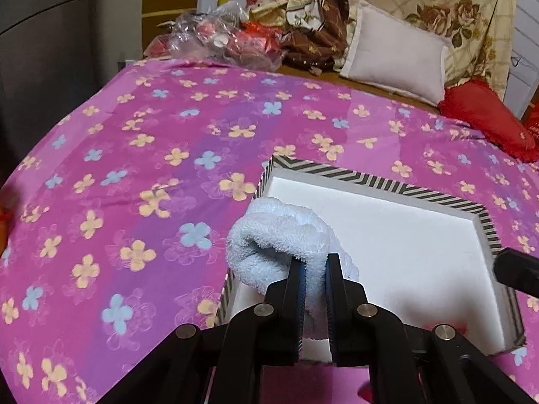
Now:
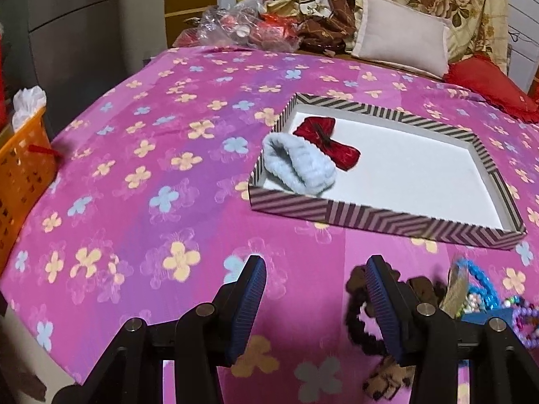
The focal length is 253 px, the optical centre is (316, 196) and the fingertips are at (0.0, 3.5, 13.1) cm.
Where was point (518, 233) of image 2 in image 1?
[518, 342]
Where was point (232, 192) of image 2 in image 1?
[194, 315]
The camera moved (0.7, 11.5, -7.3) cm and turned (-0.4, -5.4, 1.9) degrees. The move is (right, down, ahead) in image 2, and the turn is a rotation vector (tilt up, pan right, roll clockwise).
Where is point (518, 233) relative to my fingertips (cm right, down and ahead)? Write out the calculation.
Same point in image 1: (518, 342)
Lens distortion: too large to triangulate
Estimated depth ≈ 22.5 cm
Right of the camera ≈ 23.8 cm
Down from the camera ≈ 4.3 cm
From the fingertips = (right, down, depth) - fingertips = (23.8, 4.3, 22.5) - (0.0, 3.5, 13.1) = (23.8, 0.8, 9.4) cm
Would the fingertips close on that exact spot? no
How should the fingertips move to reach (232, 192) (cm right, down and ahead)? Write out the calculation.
Same point in image 1: (194, 315)
Lens distortion: too large to triangulate
Estimated depth ≈ 27.7 cm
Right of the camera ≈ -9.6 cm
Down from the camera ≈ -0.5 cm
From the fingertips = (right, down, depth) - fingertips = (-9.6, -0.5, 27.7) - (0.0, 3.5, 13.1) = (-9.6, -4.0, 14.6) cm
Would the fingertips close on that exact spot? no
